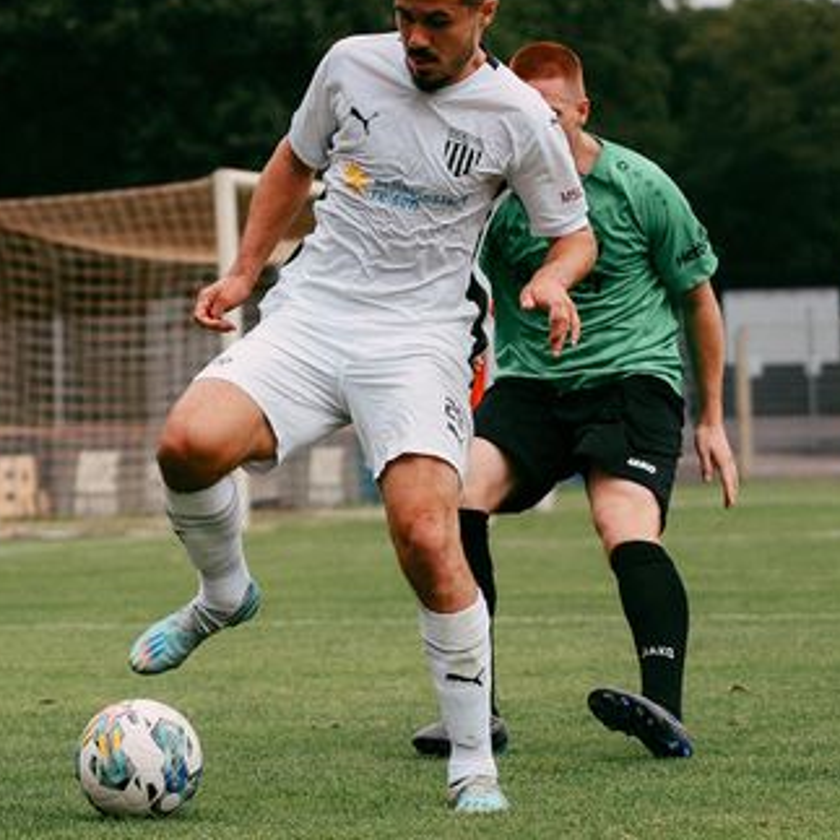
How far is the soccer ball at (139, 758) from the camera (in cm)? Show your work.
Endpoints: (75, 758), (203, 758)
Physical size ≈ 30.1 cm
Apparent size = 203 - 75 = 128 px
Focal length ≈ 2680 px
Distance = focal length · physical size / apparent size = 2680 · 30.1 / 128 = 630.2 cm
